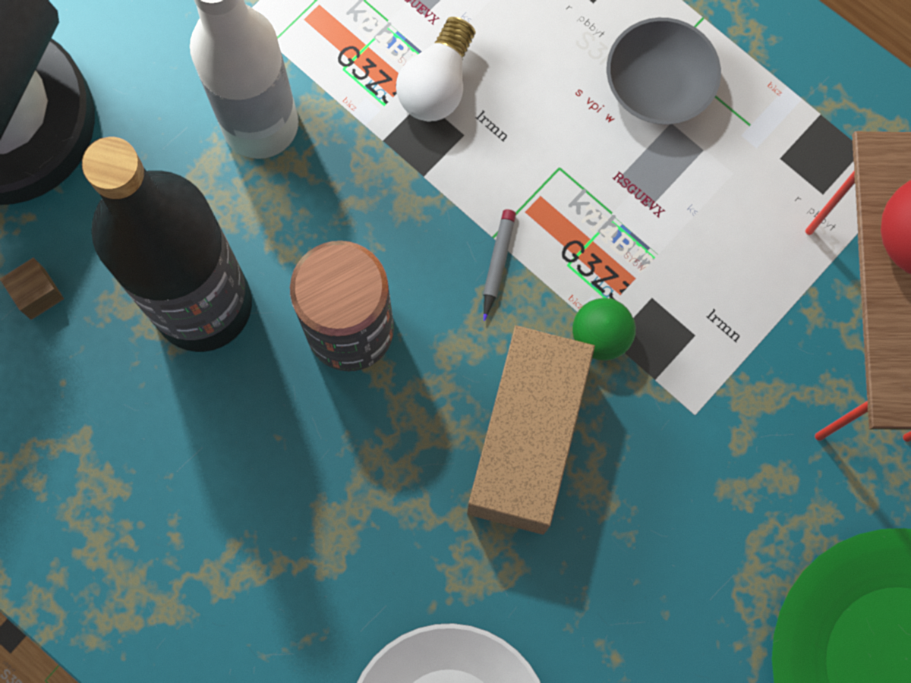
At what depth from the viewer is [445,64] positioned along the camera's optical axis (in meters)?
1.057

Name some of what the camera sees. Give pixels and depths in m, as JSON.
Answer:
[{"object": "bottle", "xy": [166, 249], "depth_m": 0.849}, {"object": "bulb", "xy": [436, 73], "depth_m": 1.050}]

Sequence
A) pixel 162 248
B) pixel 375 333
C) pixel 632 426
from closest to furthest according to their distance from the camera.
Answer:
pixel 162 248 < pixel 375 333 < pixel 632 426

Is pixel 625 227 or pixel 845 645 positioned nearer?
pixel 845 645

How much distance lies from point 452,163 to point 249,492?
0.296 metres

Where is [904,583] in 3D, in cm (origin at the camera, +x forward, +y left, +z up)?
(101.2, -32.4, -17.5)

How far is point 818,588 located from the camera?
39.51 inches

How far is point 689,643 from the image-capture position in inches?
39.62

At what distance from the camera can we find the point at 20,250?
3.506 ft

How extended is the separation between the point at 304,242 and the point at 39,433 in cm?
24.2

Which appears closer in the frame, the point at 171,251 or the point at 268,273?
the point at 171,251

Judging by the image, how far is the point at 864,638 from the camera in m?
1.004

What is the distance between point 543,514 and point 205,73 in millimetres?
377

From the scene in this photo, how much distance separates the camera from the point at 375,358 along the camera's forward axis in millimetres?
1034

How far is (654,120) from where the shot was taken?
1.068m

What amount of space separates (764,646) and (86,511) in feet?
1.640

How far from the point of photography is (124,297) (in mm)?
1061

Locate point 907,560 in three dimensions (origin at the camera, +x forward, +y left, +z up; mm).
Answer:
(1010, -325, -158)
